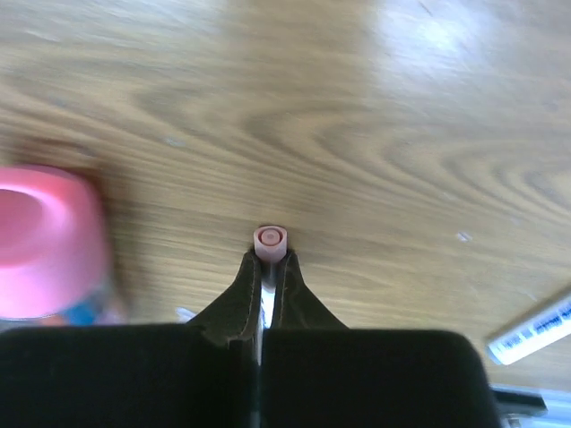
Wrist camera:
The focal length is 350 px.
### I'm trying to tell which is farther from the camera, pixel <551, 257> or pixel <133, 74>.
pixel <551, 257>

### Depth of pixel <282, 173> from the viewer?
11.4 cm

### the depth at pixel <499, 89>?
8.8 cm

